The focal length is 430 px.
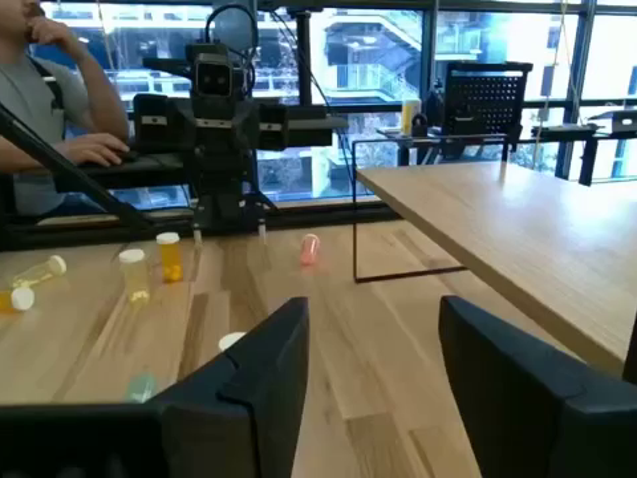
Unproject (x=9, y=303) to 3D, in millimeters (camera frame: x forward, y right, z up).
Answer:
(515, -358, -75)

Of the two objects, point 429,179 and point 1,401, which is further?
point 429,179

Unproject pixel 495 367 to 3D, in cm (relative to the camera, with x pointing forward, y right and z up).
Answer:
(7.5, 3.2, -2.3)

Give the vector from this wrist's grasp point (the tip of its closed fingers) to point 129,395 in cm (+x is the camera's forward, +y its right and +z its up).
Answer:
(26.0, -17.5, -11.2)

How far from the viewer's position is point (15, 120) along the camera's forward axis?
2.142 ft

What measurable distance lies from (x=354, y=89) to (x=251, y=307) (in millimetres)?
3254

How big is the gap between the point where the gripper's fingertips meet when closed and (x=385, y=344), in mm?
335

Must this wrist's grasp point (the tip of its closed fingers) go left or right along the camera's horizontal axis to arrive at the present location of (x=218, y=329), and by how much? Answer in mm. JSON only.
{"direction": "left", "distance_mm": 122}

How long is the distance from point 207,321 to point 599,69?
437.2 centimetres

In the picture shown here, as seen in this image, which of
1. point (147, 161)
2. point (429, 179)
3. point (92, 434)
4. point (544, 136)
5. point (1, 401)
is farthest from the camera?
point (544, 136)

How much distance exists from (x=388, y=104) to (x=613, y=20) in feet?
6.891

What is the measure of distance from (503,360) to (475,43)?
3.972 metres

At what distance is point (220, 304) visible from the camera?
0.518 m

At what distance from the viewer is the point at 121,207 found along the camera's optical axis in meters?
0.715

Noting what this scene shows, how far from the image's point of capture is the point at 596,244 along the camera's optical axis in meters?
0.262

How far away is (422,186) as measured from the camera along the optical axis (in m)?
0.426

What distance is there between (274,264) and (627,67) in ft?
14.480

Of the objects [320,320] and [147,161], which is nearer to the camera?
[320,320]

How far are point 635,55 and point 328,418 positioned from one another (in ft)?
15.309

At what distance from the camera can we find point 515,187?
411 millimetres

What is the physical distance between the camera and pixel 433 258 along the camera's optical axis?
0.631 meters

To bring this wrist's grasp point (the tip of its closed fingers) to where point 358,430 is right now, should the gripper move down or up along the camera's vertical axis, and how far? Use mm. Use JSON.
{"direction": "down", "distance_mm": 125}

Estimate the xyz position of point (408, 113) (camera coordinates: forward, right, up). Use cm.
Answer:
(258.0, 54.3, 75.8)

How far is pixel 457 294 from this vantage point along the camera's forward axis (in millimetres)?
525

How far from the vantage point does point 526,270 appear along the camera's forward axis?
0.755ft

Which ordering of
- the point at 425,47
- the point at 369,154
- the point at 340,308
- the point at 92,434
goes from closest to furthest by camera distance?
the point at 92,434 < the point at 340,308 < the point at 369,154 < the point at 425,47

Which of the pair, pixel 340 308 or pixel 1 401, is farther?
pixel 340 308
